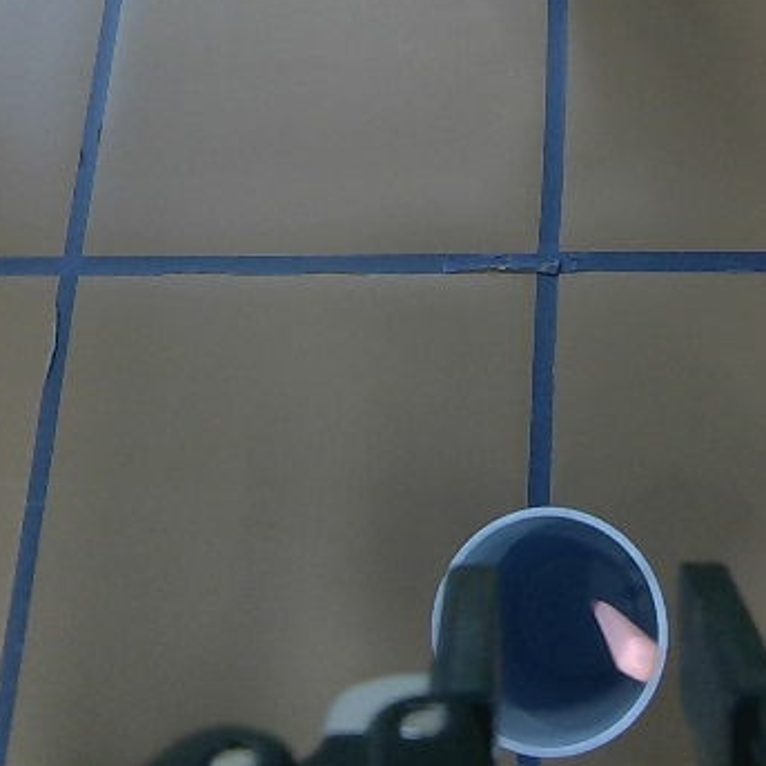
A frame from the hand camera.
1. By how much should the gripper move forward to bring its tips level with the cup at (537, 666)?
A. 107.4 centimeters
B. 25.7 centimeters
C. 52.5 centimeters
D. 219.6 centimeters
B. 25.7 centimeters
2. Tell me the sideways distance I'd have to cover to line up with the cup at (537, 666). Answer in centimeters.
Left by 0.2 centimeters
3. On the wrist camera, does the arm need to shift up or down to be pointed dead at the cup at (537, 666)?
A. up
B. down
B. down
